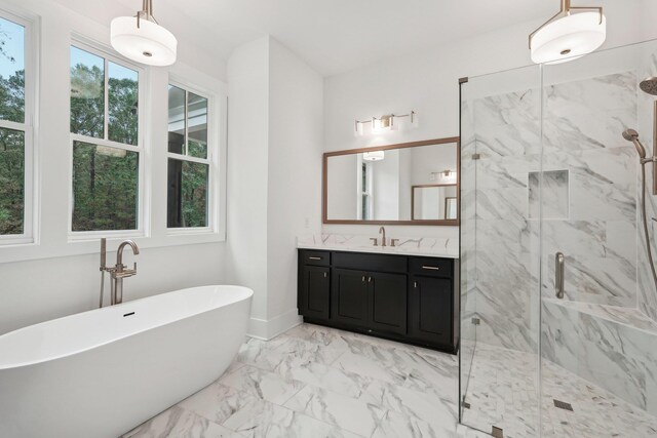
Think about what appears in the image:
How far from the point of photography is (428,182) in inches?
130

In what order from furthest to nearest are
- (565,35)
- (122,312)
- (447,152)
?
(447,152), (122,312), (565,35)

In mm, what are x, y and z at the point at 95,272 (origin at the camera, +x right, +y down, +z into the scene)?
(-1719, 395, 2299)

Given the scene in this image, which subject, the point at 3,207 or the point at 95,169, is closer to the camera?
the point at 3,207

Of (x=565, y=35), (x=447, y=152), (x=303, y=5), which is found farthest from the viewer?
(x=447, y=152)

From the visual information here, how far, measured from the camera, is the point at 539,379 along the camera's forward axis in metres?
1.73

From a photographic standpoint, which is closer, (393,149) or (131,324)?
(131,324)

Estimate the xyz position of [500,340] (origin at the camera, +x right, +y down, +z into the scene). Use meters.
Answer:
(1.11, 0.78, 2.00)

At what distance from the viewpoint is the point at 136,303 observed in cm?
231

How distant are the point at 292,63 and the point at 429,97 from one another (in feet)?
5.01

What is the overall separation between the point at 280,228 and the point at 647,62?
2865 millimetres

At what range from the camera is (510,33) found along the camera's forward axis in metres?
2.90

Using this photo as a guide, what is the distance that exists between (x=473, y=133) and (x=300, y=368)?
2.15 metres

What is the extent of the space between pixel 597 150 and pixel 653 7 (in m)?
1.64

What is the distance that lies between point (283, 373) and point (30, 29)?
2.92 metres

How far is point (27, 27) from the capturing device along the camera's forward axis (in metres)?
2.03

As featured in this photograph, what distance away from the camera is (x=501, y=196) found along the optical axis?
2062 mm

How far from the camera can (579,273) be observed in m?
1.73

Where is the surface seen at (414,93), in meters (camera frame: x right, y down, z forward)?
(0.93, -1.36, 3.38)

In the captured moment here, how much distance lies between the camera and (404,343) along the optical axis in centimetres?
297

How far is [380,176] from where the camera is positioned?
3.55 metres

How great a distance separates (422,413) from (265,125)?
8.87ft

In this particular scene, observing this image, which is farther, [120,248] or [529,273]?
[120,248]
